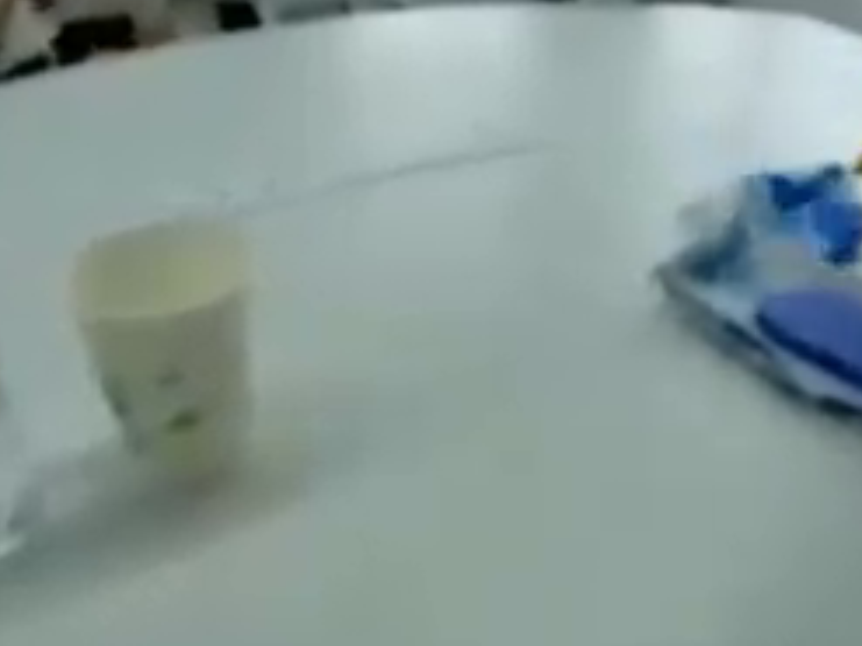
Width of the paper cup @ (162, 288) please. Answer in metres. Reply in plain English.

In reality, the paper cup @ (162, 288) is 0.053m wide.

Tell me the distance from the viewpoint to the small blue packet @ (762, 284). Answer in metres. Reply in plain English.

In this image, the depth of the small blue packet @ (762, 284) is roughly 0.379m.

